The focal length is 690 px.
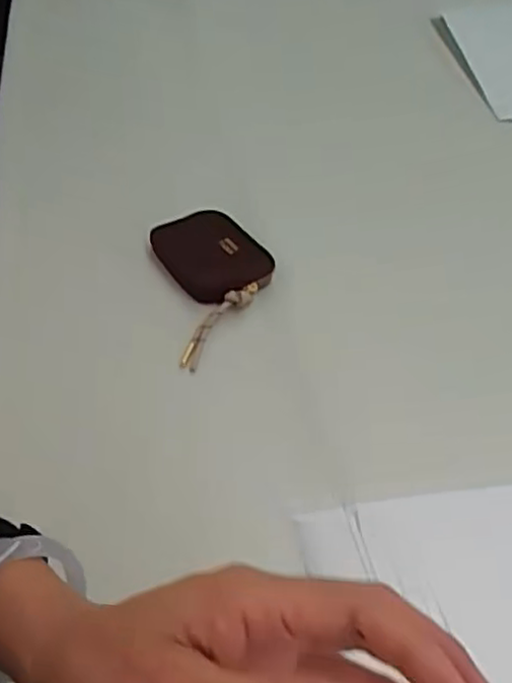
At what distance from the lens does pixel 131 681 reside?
0.222 metres

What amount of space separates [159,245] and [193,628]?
46.1 cm

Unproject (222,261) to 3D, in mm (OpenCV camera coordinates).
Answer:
(-30, -72, 624)

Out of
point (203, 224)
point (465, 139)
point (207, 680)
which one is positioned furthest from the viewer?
point (465, 139)

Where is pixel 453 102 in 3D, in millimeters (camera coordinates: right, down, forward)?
(277, -334, 993)

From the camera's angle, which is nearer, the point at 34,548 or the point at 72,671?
the point at 72,671

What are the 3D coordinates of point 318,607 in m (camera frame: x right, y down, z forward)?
(0.021, 0.091, 0.234)

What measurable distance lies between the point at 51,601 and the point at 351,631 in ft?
0.386

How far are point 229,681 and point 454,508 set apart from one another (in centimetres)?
26.0

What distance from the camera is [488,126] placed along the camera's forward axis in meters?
0.997

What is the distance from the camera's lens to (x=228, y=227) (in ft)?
2.158

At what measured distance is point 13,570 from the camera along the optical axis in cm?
28.4

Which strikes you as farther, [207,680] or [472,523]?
[472,523]

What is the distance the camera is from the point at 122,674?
22.4cm

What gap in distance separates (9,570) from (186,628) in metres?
0.096

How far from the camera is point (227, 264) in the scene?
2.033 feet

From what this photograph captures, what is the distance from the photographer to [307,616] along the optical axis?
9.19 inches

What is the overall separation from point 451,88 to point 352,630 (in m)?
0.891

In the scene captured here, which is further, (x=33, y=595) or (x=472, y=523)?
(x=472, y=523)

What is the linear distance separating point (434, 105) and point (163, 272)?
556mm

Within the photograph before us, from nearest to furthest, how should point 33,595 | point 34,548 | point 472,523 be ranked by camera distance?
1. point 33,595
2. point 34,548
3. point 472,523

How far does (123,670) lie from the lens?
0.225 metres

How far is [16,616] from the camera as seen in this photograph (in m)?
0.257
